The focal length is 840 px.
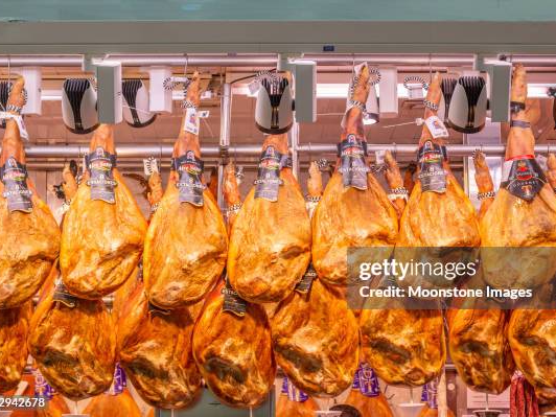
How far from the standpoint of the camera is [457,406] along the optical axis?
20.2ft

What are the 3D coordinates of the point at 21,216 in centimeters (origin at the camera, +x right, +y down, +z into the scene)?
(-103, 3, 339)

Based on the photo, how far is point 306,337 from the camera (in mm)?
3436

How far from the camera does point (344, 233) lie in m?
3.32

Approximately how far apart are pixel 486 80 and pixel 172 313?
1641 millimetres

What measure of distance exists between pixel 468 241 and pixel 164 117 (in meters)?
3.11

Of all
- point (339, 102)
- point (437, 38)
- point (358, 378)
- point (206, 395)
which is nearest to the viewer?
point (437, 38)

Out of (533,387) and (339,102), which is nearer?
(533,387)

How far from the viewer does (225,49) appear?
3216 mm

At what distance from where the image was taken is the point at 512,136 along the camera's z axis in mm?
3434

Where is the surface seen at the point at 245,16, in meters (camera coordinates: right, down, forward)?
(-0.12, -0.72, 3.14)

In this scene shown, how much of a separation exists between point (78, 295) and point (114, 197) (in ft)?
1.37

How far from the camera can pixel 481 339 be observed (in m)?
3.52

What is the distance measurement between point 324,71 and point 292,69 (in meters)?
0.75

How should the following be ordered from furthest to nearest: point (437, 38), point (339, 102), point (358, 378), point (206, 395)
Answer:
point (339, 102) → point (358, 378) → point (206, 395) → point (437, 38)

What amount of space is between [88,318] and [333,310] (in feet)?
3.39

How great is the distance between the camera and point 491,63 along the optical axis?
10.5 feet

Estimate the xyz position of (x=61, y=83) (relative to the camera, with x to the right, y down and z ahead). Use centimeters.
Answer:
(-134, -77, 519)

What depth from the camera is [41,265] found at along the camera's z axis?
3.38m

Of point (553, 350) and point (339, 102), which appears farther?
point (339, 102)

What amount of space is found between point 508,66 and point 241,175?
1.21 m

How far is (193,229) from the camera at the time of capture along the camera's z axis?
131 inches

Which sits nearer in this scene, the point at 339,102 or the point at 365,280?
the point at 365,280
